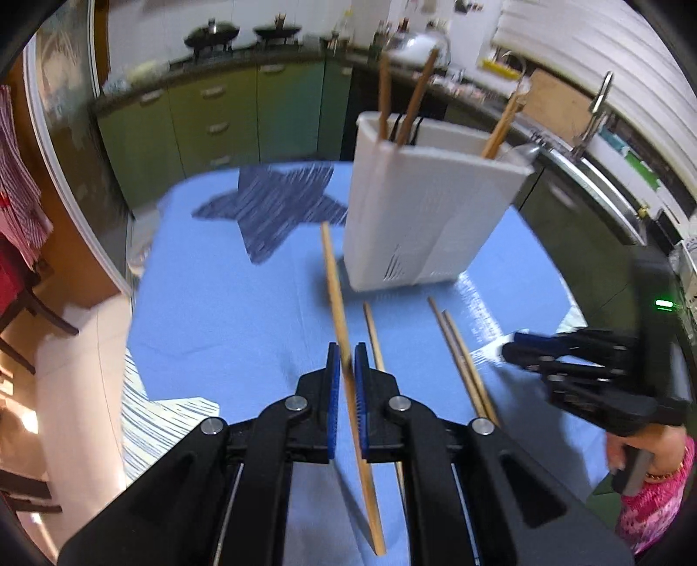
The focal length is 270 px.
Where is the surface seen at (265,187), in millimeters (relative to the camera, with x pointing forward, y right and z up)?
(359, -116, 142)

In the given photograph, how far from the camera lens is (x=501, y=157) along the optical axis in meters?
0.196

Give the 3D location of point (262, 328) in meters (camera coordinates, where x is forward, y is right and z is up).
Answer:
(0.236, -0.077, -0.039)

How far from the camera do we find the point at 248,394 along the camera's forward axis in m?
0.199

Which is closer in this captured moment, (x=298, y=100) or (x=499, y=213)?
(x=499, y=213)

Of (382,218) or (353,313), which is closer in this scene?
(382,218)

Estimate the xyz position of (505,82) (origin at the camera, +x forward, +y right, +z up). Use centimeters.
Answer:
(85.9, 79.5, 101.3)

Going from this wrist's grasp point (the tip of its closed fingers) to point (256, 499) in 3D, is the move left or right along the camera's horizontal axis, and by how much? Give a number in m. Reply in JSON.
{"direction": "left", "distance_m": 0.019}

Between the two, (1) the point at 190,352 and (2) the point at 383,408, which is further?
(1) the point at 190,352

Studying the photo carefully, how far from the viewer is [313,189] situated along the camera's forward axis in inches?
14.39

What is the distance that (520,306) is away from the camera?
28.9 centimetres

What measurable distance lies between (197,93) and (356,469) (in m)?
1.532

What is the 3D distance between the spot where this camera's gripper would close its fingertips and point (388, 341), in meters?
0.121

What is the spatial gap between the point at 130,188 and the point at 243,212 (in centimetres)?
140.6

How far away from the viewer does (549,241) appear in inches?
24.89

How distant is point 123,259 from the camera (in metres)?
0.984

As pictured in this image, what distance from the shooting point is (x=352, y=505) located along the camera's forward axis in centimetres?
15.5

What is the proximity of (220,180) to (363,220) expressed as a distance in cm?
28.9

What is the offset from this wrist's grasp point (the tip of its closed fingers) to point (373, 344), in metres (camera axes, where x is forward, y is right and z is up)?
(0.108, 0.026, -0.018)

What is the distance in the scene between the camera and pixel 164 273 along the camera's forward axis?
0.255m

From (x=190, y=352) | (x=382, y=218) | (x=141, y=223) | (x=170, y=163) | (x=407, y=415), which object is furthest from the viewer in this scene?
(x=141, y=223)

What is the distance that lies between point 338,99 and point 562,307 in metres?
1.440

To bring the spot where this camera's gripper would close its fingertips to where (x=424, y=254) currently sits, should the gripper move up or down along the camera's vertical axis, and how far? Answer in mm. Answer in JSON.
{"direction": "up", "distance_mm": 63}

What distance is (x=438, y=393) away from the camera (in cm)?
21.8

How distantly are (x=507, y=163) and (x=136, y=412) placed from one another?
404mm

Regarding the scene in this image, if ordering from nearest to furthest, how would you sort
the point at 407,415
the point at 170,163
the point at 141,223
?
the point at 407,415 → the point at 170,163 → the point at 141,223

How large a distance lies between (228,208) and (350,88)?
119.8 cm
